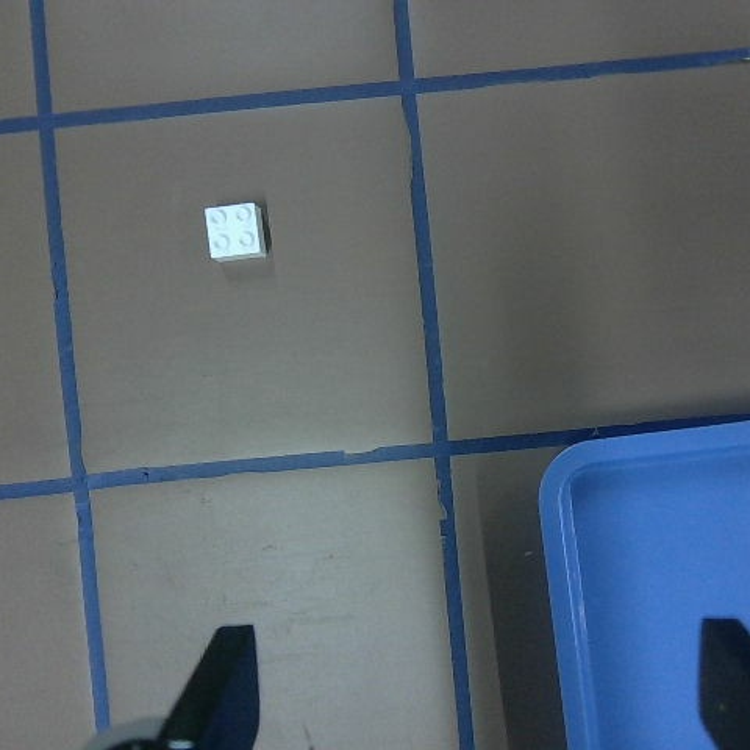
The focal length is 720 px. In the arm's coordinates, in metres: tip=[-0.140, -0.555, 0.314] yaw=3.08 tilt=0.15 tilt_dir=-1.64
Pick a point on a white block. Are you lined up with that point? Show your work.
White block: pixel (233, 225)
Where the gripper would land: (439, 481)
Error right in the image ~ -0.128 m
Error up in the image ~ 0.166 m
Image right, in the arm's axes = (cos(yaw), sin(yaw)) = (cos(3.08), sin(3.08)) = (-0.998, 0.062)
Image up, in the arm's axes = (-sin(yaw), cos(yaw)) = (-0.062, -0.998)
Move = error right * image right + error up * image up = -0.128 * (-0.998, 0.062) + 0.166 * (-0.062, -0.998) = (0.117, -0.174) m
Goal = tip + move = (-0.140, -0.555) + (0.117, -0.174) = (-0.023, -0.729) m
Length of the move = sqrt(0.117**2 + (-0.174)**2) = 0.210 m
Lined up (within 0.02 m)? 0.210 >= 0.02, so no
